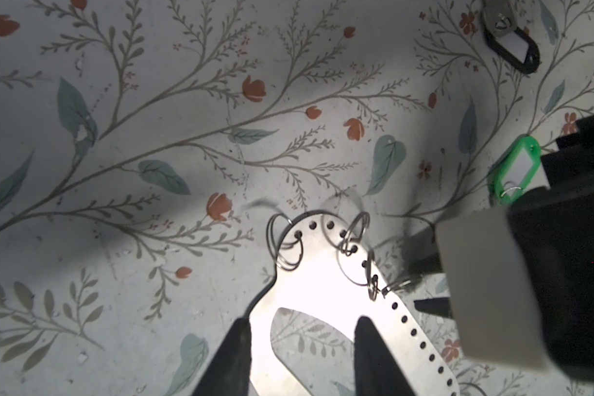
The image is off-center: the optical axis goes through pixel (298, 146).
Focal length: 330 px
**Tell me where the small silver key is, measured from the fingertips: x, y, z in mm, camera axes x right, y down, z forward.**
122, -124, 105

